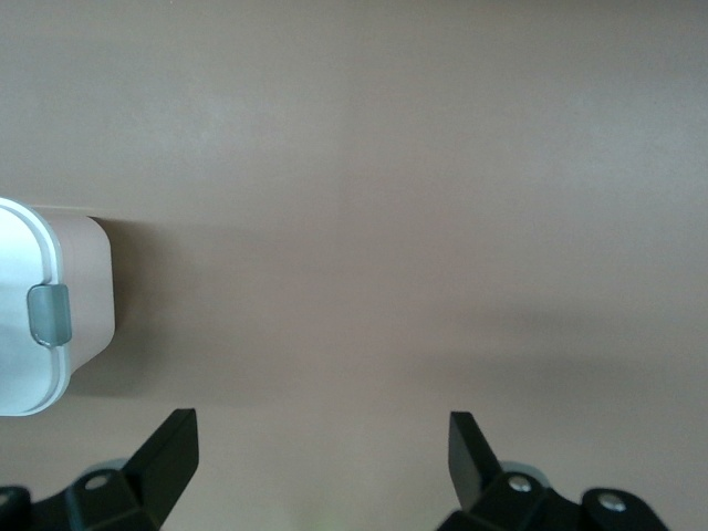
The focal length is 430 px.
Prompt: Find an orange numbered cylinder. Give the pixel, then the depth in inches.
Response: I can't spot any orange numbered cylinder.

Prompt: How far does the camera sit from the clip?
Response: Its depth is about 17 inches.

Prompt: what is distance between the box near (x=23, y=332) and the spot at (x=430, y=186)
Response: Looks like 19 inches.

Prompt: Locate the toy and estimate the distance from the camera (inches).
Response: I'd need a view that shows the toy, and this one doesn't.

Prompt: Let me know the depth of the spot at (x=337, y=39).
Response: 21 inches from the camera.

